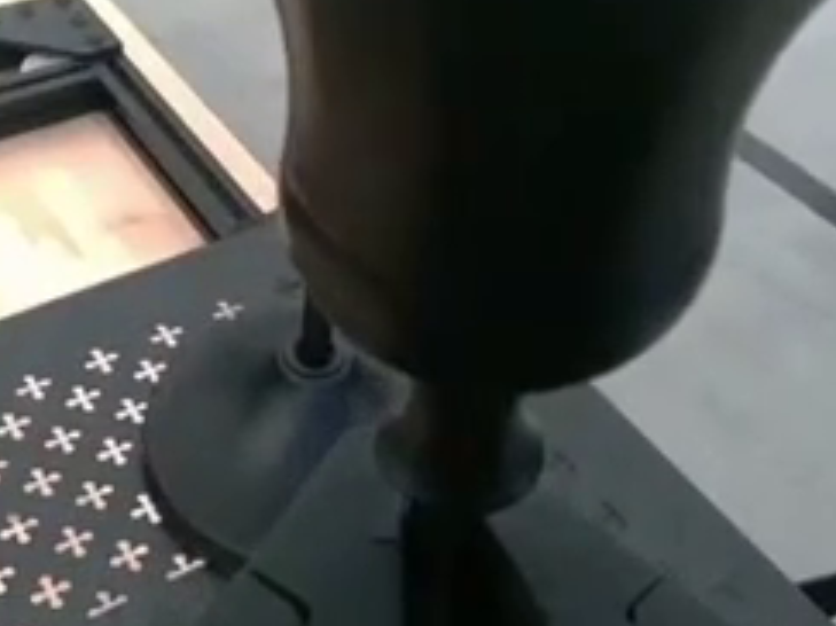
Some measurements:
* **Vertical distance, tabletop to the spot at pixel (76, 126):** 0.0 cm
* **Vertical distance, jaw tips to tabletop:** 24.0 cm
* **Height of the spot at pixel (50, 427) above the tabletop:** 14.0 cm
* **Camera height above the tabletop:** 32.9 cm
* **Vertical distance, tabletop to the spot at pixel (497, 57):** 29.5 cm
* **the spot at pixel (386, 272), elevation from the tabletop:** 27.7 cm
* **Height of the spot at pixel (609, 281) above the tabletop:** 27.9 cm
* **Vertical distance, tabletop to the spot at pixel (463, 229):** 28.2 cm
